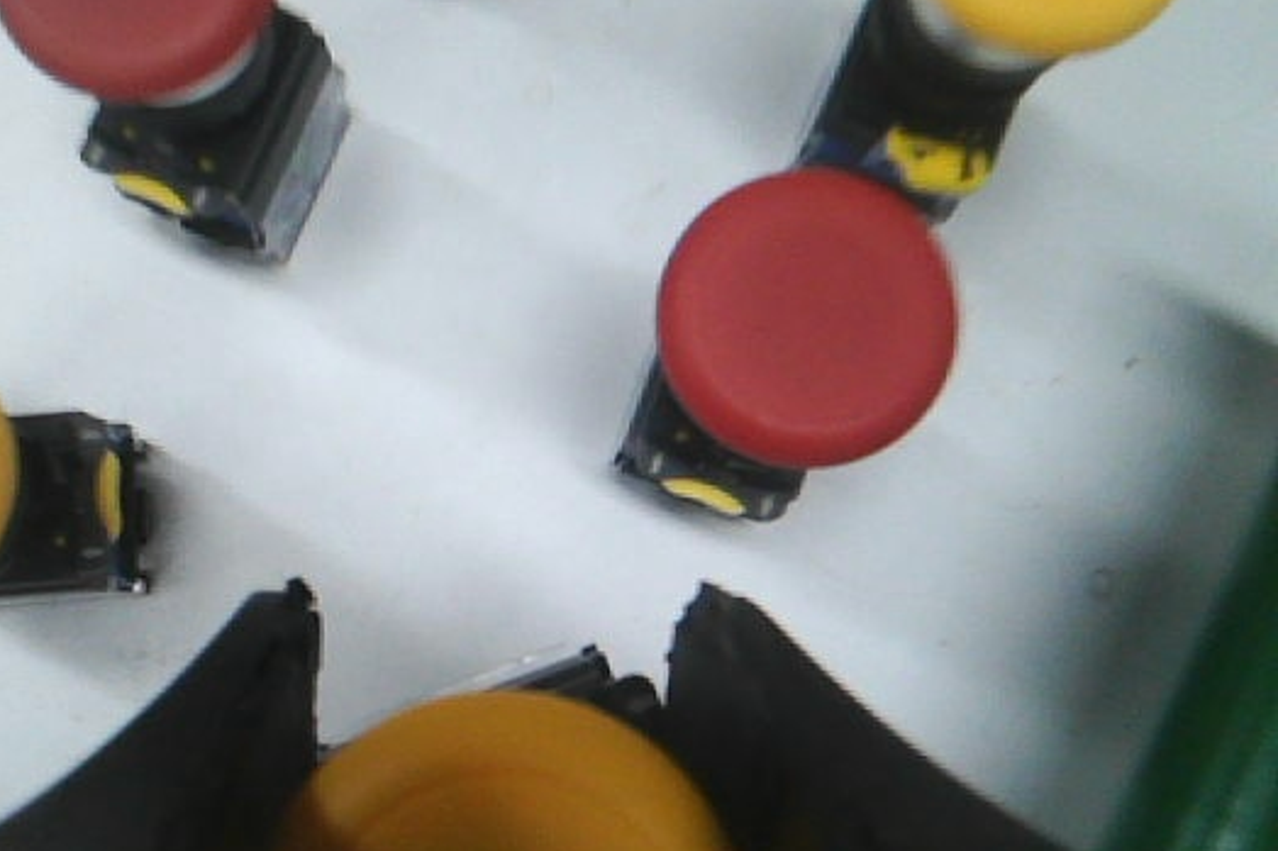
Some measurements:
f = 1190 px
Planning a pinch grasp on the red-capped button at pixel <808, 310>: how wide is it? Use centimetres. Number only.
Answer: 3.7
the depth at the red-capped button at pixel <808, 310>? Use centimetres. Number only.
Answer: 15.2
